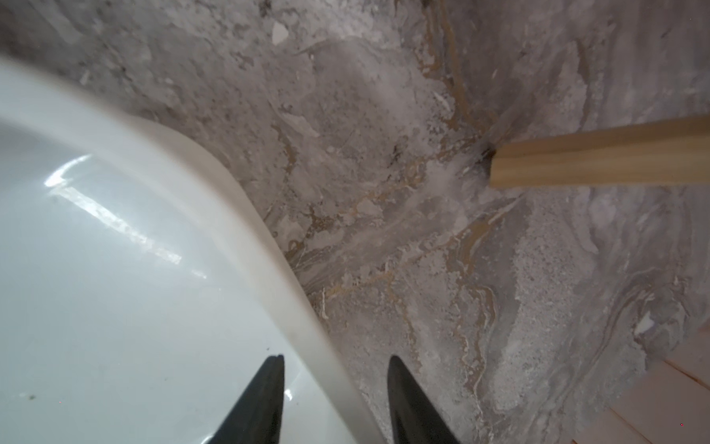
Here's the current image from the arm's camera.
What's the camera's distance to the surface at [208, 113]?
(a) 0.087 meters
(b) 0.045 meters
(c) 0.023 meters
(a) 0.087 meters
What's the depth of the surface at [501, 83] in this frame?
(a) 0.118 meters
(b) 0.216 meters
(a) 0.118 meters
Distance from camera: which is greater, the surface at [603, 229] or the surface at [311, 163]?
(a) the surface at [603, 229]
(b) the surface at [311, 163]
(a) the surface at [603, 229]
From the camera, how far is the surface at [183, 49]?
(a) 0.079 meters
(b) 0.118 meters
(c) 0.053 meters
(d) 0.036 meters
(a) 0.079 meters
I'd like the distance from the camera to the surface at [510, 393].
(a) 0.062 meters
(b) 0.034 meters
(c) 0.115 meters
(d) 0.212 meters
(d) 0.212 meters
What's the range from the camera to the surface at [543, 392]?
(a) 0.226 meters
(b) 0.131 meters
(a) 0.226 meters
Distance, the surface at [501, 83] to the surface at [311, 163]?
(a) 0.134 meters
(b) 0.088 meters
(b) 0.088 meters
